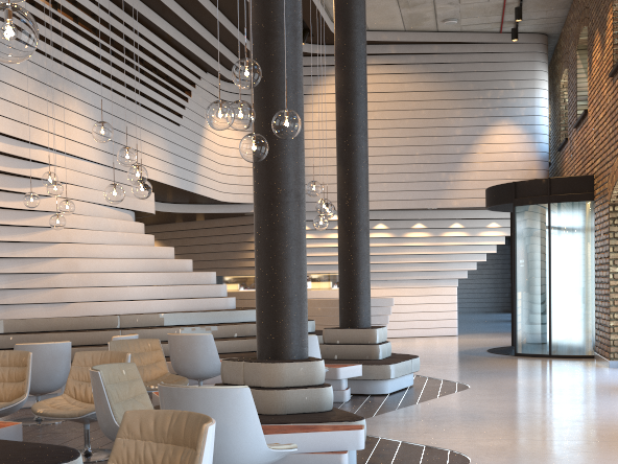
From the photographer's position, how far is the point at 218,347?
11517 millimetres

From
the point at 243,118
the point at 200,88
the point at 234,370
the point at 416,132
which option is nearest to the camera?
the point at 243,118

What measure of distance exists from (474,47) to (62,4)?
1007 cm

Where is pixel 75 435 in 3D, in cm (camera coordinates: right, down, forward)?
(-199, 173, 762)

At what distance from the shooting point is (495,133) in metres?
19.2

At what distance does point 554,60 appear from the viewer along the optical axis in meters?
20.8

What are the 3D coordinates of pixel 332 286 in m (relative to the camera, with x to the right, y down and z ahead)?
(0.51, 1.20, 20.13)

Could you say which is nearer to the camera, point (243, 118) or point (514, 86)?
point (243, 118)

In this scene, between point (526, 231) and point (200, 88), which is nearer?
point (526, 231)

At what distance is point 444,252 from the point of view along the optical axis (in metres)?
20.2

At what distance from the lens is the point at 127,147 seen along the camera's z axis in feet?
24.9

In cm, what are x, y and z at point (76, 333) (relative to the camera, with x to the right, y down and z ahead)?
(-279, 121, 1082)

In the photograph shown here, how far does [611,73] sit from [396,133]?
700 cm

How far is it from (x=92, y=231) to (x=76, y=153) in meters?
0.98

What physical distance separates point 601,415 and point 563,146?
1133 cm

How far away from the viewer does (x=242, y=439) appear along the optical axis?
4.44 m

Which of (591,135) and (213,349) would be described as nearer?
(213,349)

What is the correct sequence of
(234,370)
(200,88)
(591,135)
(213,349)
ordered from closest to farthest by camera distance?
(234,370) → (213,349) → (591,135) → (200,88)

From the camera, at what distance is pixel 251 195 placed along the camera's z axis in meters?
18.7

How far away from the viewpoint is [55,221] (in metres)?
9.29

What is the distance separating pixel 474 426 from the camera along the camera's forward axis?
7799 mm

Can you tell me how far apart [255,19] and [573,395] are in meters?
5.51

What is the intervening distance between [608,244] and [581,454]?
22.8ft
